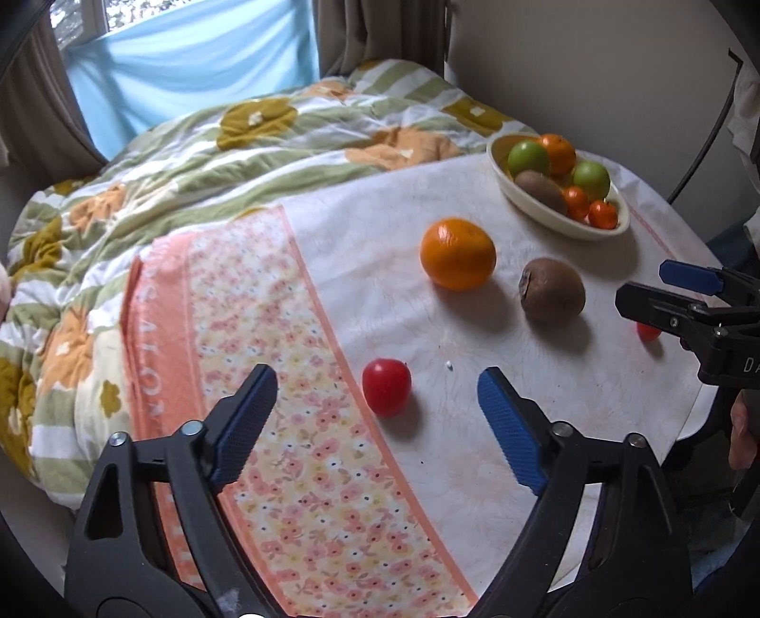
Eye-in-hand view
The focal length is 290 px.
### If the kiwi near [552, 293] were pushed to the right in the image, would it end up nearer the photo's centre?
No.

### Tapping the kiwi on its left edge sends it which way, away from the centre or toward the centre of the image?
Away from the centre.

